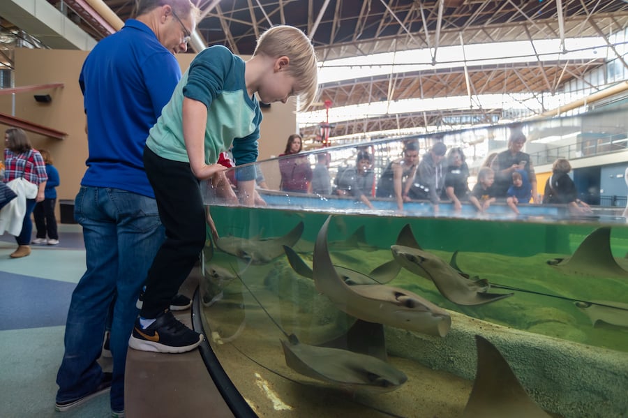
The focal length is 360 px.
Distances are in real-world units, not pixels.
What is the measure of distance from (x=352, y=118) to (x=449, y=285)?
17.8 meters

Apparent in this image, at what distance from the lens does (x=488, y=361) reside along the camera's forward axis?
409mm

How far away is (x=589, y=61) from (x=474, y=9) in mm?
6805

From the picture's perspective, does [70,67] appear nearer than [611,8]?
Yes

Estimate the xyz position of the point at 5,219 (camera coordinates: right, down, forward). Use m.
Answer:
(-2.45, 0.08, 2.82)

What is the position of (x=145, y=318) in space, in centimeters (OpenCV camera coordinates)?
(-38, 25, 81)

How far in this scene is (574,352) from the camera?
0.46 metres

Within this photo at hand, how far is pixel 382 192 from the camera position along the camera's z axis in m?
0.66

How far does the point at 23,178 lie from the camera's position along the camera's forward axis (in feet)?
9.77

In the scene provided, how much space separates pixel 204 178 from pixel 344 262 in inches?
14.1

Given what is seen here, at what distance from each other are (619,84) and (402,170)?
607 inches

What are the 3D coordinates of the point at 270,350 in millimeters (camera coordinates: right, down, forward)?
(-72, 233, 585)

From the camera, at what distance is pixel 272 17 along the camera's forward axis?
8875 millimetres

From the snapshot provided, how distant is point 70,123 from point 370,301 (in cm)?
652

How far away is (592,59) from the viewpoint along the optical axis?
13.2 metres

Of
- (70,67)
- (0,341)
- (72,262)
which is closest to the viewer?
(0,341)

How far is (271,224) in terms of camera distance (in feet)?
2.17

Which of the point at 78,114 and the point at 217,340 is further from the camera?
the point at 78,114

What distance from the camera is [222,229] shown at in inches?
33.3

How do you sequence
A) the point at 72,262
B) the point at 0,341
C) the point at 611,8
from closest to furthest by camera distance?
the point at 0,341 → the point at 72,262 → the point at 611,8

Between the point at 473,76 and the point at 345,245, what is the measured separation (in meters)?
16.8

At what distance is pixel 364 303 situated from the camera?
482mm

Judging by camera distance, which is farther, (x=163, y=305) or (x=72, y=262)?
(x=72, y=262)
